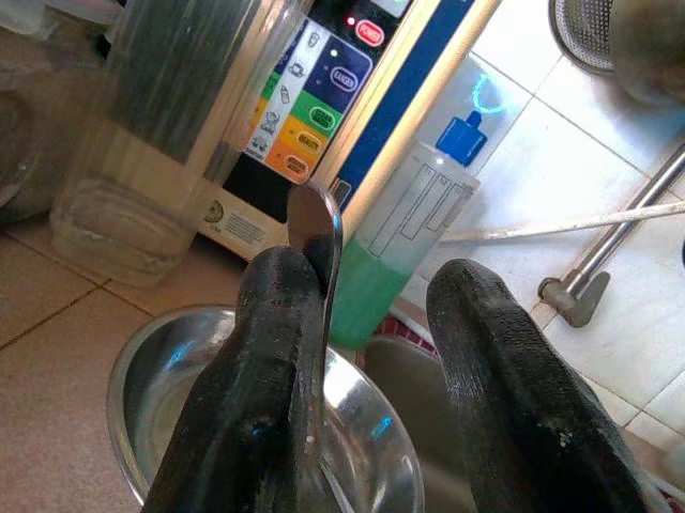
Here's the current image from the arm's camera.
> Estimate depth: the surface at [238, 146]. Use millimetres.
Close to 300 mm.
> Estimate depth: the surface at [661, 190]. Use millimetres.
Close to 463 mm.
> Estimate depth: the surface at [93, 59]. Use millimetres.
Close to 225 mm.
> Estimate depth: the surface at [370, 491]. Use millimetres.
Close to 232 mm.
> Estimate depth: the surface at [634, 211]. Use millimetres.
Close to 412 mm.
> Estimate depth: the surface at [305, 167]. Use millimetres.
Close to 311 mm.
